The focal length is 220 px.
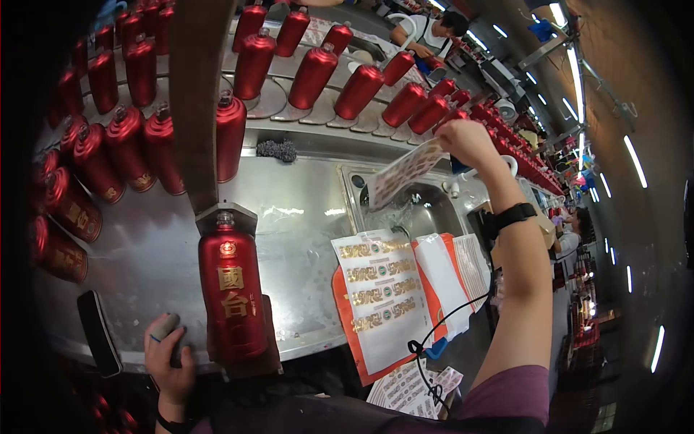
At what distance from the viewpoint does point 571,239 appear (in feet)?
4.992

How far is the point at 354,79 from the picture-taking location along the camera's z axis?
1.608 feet

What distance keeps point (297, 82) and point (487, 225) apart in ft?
1.701

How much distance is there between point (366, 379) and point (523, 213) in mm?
416

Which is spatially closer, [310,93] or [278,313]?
[278,313]

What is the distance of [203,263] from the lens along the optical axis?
0.718 ft

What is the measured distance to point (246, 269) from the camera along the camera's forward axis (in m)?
0.236

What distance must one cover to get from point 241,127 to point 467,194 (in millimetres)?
674

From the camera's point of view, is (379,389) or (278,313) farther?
(379,389)

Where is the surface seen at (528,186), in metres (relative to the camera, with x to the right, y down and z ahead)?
(1.224, -0.249, 1.322)

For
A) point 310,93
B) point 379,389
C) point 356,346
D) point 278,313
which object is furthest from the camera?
point 379,389

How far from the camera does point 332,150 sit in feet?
1.887

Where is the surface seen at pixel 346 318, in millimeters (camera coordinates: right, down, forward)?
(-36, 190, 400)

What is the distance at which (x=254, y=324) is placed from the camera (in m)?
0.235

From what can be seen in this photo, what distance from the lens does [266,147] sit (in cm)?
45.1

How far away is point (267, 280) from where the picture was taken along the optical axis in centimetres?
35.7

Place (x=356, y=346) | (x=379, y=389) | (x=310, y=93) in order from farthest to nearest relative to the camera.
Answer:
(x=379, y=389) > (x=310, y=93) > (x=356, y=346)

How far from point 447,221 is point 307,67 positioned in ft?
2.188

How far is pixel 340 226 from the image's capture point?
484 millimetres

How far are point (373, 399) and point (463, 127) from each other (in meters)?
0.831

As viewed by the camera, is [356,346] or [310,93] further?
[310,93]

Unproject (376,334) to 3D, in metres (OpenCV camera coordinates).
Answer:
(0.024, 0.233, 0.412)

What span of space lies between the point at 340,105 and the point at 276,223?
370 mm
